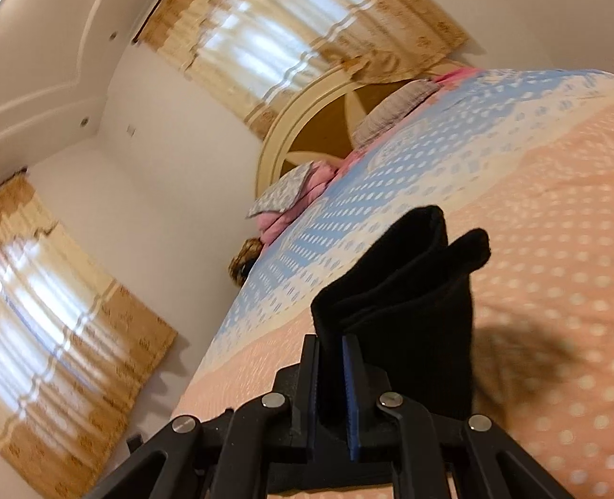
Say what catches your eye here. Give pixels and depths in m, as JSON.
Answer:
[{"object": "pants", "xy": [400, 291], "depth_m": 0.121}]

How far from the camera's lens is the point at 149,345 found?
1618mm

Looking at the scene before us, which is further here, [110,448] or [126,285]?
[126,285]

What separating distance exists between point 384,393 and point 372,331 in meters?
0.041

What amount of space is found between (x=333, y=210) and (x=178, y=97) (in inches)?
68.81

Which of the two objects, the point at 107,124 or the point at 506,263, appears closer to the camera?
the point at 506,263

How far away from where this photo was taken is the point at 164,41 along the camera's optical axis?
5.290ft

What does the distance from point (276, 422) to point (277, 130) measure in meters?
1.987

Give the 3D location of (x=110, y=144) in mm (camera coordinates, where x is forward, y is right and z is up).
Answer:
(2239, -1917, 1042)

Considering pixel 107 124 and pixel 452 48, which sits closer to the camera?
pixel 452 48

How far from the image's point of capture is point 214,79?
175.5 cm

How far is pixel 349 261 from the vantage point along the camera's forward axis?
1.910 ft

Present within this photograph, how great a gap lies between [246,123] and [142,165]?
1.137m

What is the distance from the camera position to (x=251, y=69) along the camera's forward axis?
1701 mm

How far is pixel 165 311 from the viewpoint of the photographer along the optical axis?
1.882 meters

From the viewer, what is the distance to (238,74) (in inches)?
67.86

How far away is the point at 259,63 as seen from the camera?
5.478 feet

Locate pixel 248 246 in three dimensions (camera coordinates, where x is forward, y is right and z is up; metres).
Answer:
(2.110, -0.424, 0.026)
